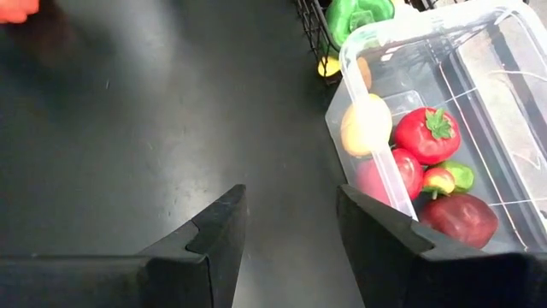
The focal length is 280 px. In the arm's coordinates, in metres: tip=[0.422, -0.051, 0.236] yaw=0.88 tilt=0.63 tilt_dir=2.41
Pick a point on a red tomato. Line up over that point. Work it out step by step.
Red tomato: at (425, 135)
Where the gripper would land: (275, 219)
Error right in the image ≈ 0.165 m
Error up in the image ≈ 0.089 m
Image right, in the arm's axes = (cos(yaw), sin(yaw)) = (cos(0.88), sin(0.88)) = (0.637, 0.771)
Image up, in the arm's axes = (-sin(yaw), cos(yaw)) = (-0.771, 0.637)
Move = error right × image right + error up × image up = 0.165 × (0.637, 0.771) + 0.089 × (-0.771, 0.637) = (0.036, 0.184) m
Target = tip + move = (0.422, -0.051) + (0.036, 0.184) = (0.458, 0.133) m
Length of the move = √(0.036² + 0.184²) = 0.187 m
Lined up before the move (within 0.02 m)? 0.187 ≥ 0.02, so no
